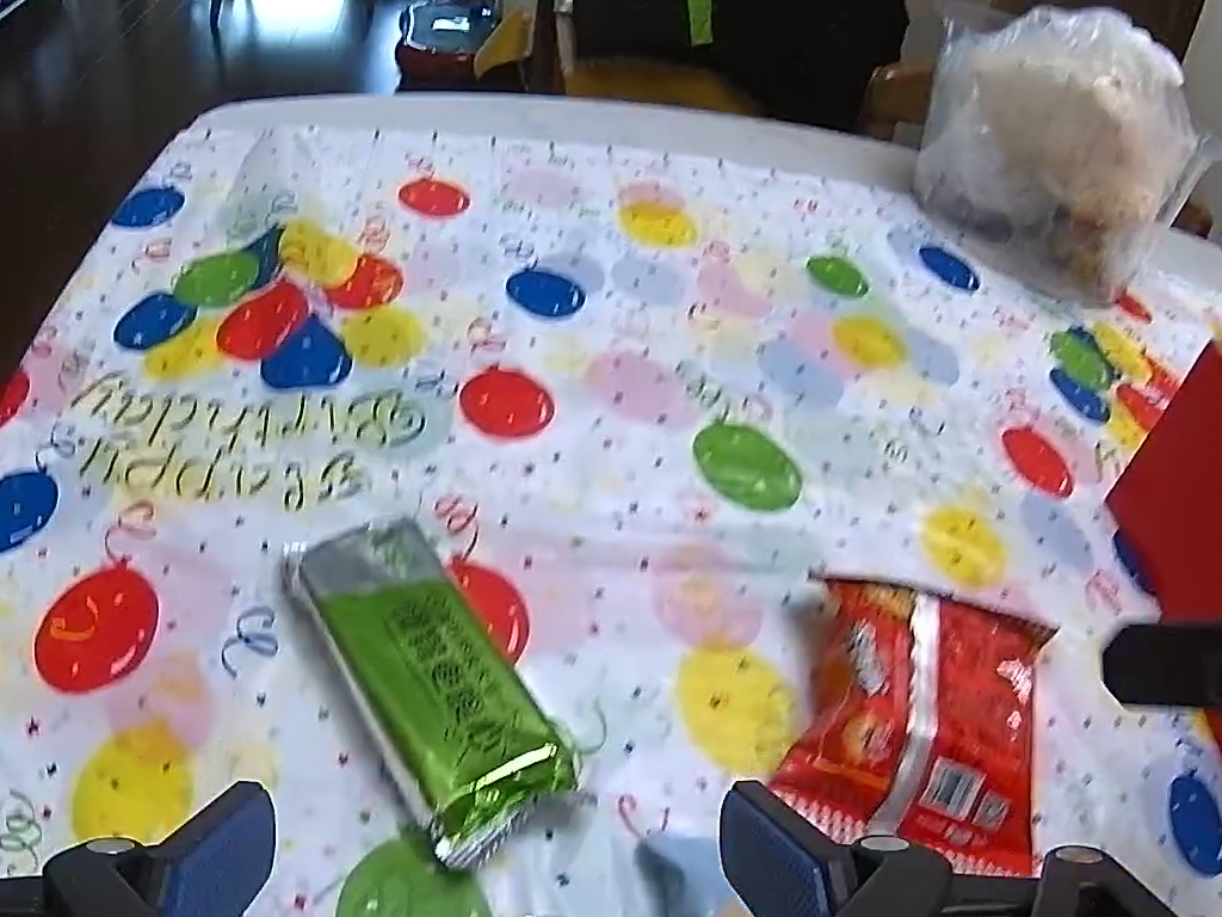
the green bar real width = 5 centimeters
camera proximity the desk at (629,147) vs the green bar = the green bar
